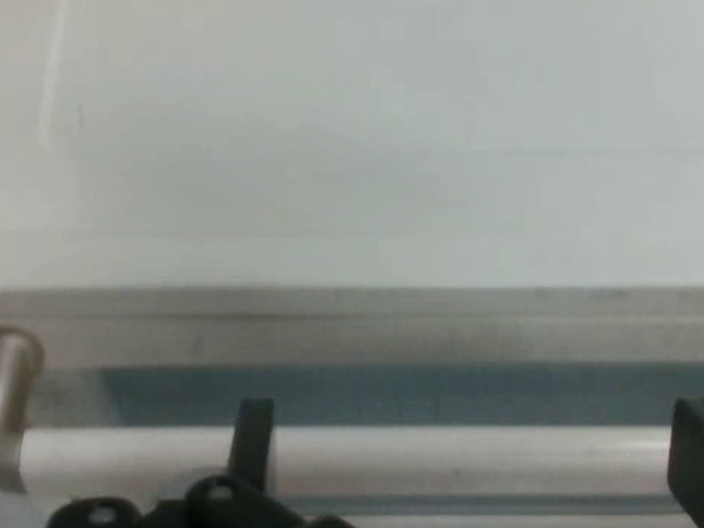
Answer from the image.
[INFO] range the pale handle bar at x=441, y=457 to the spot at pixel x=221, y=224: 4 inches
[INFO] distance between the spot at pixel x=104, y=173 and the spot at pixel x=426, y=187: 5 inches
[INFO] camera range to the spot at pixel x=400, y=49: 14 inches
